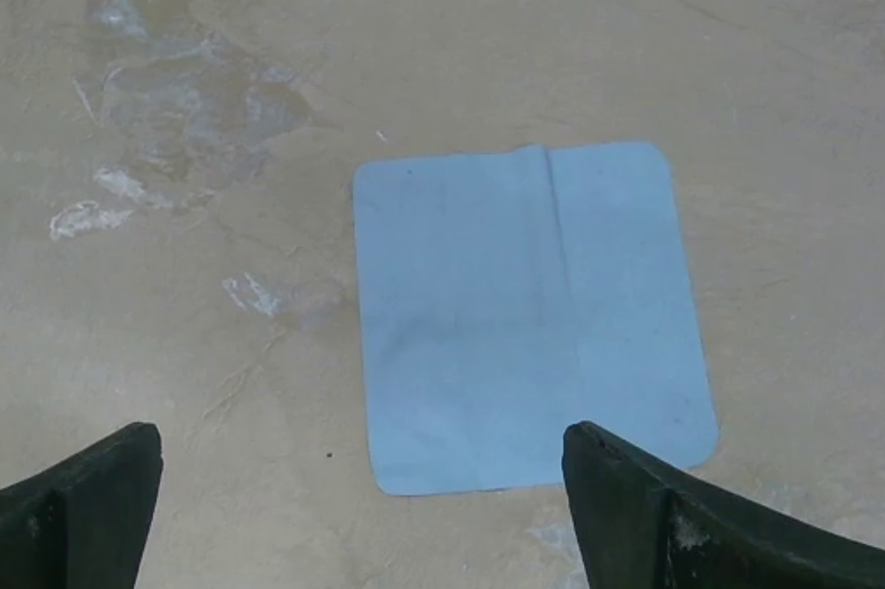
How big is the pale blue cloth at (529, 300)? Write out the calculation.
True span ≈ 13.5 cm
Edge pixels: (515, 151), (547, 482)
Span in the image = √((547 - 515)² + (482 - 151)²) = 333 px
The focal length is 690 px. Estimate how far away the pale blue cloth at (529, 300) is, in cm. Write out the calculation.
Distance = focal length × true span / span in the image = 690 × 13.5 / 333 = 28.0 cm
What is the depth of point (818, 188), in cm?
28.2
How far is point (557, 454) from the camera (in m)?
0.269
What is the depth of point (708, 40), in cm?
28.7
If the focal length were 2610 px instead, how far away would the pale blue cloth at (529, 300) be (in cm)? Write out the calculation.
Distance = focal length × true span / span in the image = 2610 × 13.5 / 333 = 105.8 cm
